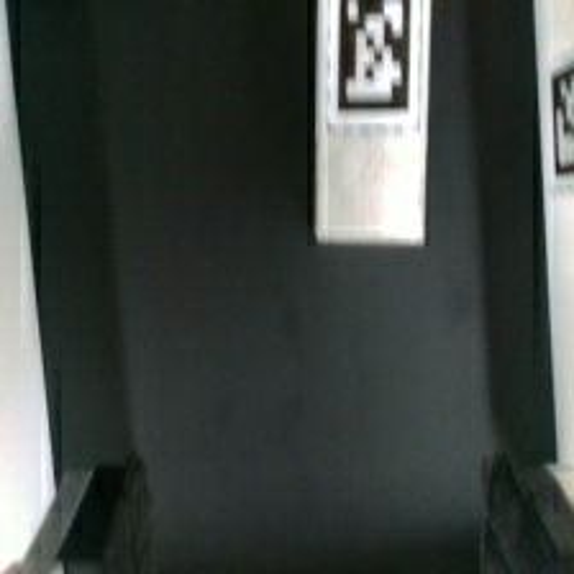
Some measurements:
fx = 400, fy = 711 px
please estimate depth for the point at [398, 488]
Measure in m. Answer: 0.147 m
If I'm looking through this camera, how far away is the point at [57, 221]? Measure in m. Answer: 0.148 m
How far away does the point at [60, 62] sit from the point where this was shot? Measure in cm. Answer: 14.6 cm
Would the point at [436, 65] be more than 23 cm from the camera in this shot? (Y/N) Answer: N
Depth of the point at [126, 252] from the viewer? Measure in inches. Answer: 5.8 in
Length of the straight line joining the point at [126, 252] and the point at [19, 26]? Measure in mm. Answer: 60 mm
